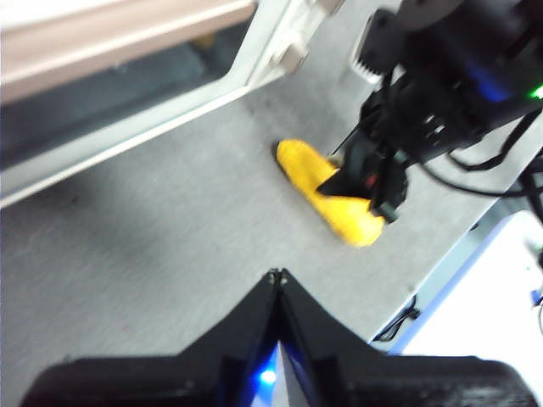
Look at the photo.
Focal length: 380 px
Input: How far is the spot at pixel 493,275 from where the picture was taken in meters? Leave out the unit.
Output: 0.46
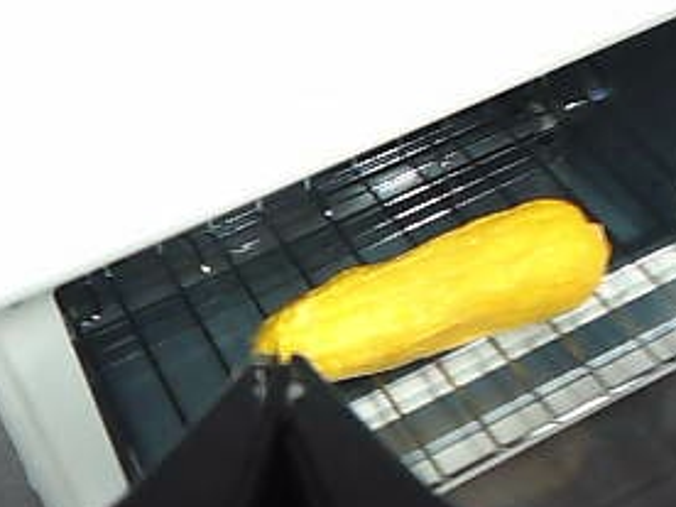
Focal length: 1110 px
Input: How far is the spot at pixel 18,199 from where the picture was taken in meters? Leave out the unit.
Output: 0.31
